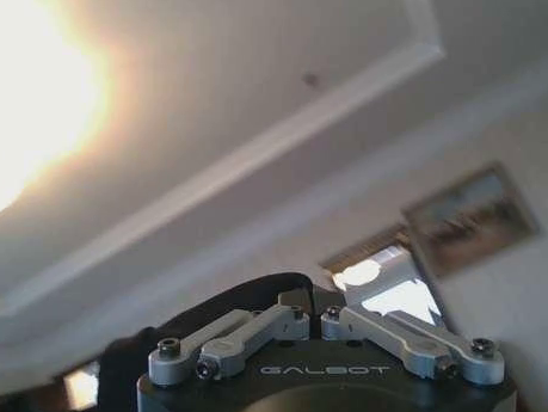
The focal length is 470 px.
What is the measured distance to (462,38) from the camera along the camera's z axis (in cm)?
264.8

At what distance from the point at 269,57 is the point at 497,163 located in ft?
6.55

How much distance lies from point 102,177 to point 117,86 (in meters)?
0.82

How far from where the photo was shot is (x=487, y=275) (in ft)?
10.80

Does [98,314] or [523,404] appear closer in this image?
[523,404]

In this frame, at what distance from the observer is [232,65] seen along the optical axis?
7.603ft

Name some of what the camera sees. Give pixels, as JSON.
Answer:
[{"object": "T-shirt", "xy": [197, 320]}]

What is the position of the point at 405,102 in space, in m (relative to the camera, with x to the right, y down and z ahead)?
(0.885, -0.701, 3.107)

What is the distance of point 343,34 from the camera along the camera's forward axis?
241.1 cm

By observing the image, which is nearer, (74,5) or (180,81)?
(74,5)

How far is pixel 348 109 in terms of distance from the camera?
2.89m

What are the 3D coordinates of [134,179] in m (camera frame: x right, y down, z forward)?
(-0.882, -0.168, 2.974)

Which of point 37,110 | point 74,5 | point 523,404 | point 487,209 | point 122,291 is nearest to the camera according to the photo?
point 74,5

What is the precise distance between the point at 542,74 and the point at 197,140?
2.53 meters

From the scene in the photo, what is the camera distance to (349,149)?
346.9 cm

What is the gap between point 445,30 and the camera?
2510mm

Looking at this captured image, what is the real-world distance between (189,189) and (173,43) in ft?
4.58

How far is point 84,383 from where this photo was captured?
4941mm
